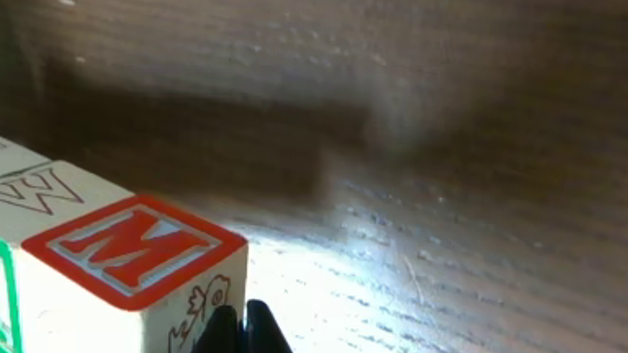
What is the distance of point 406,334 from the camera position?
13.6cm

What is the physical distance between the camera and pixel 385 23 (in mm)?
126

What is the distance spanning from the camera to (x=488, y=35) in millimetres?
122

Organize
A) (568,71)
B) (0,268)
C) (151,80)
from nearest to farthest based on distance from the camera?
(0,268) < (568,71) < (151,80)

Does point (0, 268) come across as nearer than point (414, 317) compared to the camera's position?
Yes

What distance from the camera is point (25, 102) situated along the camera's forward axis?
0.503 feet

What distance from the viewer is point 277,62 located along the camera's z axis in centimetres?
13.3

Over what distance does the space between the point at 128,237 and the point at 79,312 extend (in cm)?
1.9

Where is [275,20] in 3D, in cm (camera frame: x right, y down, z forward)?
(-1.0, -3.9, 13.2)

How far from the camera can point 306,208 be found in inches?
5.40

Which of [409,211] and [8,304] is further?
[409,211]

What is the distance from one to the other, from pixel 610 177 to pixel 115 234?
0.102 m

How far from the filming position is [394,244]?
13.3cm

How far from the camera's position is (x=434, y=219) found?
0.130m

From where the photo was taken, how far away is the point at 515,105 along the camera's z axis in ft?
0.403

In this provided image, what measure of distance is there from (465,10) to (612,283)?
0.066 metres

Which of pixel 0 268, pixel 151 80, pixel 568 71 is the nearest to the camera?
pixel 0 268

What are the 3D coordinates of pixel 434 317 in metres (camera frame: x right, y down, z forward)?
(0.028, 0.034, 0.134)

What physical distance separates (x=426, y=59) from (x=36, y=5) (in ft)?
0.372

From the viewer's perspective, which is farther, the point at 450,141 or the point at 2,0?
the point at 2,0

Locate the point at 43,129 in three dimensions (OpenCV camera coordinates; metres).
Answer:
(-0.084, -0.014, 0.153)

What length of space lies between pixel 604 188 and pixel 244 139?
3.18 inches

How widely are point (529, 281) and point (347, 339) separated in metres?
0.045
